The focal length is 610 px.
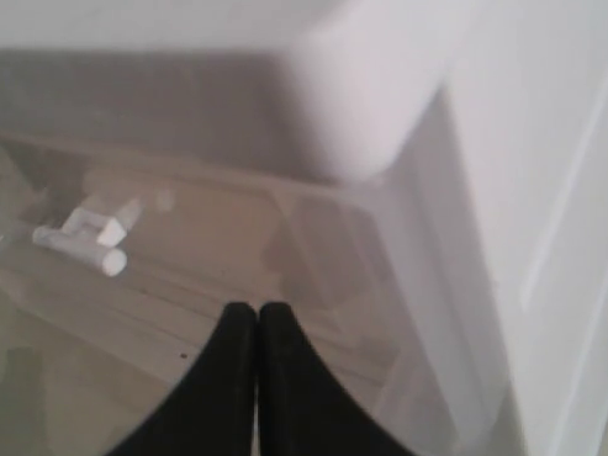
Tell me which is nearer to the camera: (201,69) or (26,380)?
(201,69)

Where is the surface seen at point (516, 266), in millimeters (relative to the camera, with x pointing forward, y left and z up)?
(122, -41, -7)

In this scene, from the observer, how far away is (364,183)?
75mm

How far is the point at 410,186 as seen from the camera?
8.7 cm

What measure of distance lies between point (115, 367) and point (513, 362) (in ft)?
0.884

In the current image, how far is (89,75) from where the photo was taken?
0.082 meters

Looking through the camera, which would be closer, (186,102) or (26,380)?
(186,102)

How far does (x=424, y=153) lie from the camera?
85 millimetres

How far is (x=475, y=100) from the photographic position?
89mm

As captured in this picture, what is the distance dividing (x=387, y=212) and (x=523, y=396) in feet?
0.260

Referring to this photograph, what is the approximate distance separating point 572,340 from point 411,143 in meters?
0.121

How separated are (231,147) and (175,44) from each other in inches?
0.55

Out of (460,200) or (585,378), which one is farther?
(585,378)

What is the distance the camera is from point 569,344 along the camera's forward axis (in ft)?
0.578

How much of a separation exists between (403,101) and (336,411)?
0.132 feet

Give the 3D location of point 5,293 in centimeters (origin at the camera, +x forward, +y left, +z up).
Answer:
(42.4, 21.0, -4.6)

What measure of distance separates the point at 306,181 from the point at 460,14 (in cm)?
2.9

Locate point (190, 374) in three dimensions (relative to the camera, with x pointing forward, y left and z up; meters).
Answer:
(0.088, 0.016, -0.021)

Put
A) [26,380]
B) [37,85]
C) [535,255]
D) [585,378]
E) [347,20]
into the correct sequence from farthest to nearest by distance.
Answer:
[26,380], [585,378], [535,255], [37,85], [347,20]

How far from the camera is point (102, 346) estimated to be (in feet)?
1.193

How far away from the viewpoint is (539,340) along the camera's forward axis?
14.8 cm

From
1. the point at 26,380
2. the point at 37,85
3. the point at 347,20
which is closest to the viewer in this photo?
the point at 347,20

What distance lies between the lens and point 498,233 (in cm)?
11.0
